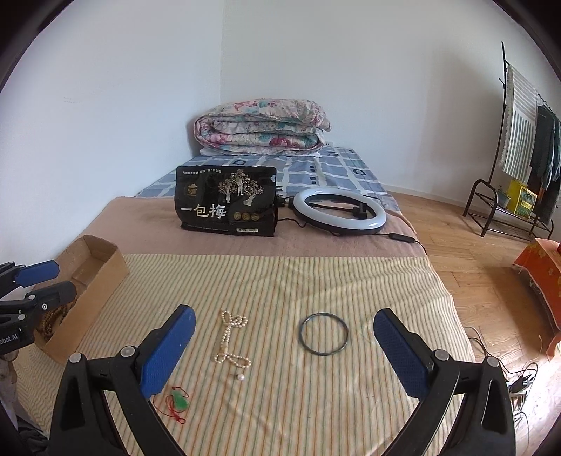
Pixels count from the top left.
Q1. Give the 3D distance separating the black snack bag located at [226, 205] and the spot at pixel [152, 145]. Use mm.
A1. Around 680 millimetres

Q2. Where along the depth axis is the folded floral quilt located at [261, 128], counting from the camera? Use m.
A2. Around 1.041 metres

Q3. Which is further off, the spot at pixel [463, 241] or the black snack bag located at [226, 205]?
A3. The spot at pixel [463, 241]

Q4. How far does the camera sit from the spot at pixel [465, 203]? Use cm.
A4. Around 152.2 centimetres

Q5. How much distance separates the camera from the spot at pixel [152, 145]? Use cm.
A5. Around 78.0 centimetres

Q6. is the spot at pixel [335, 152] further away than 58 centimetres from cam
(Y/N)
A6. Y

